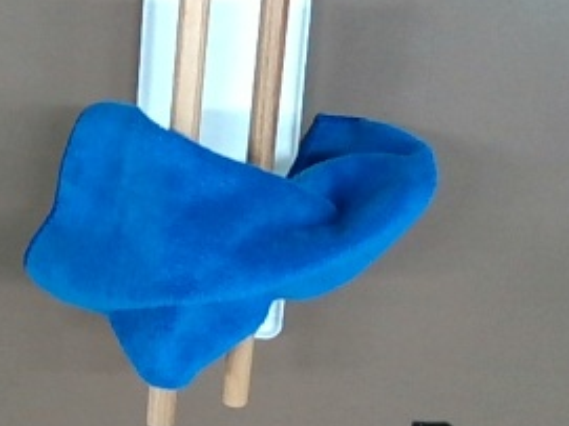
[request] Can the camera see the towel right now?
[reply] Yes
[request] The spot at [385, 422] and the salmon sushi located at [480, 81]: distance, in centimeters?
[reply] No salmon sushi in view, so I can't say.
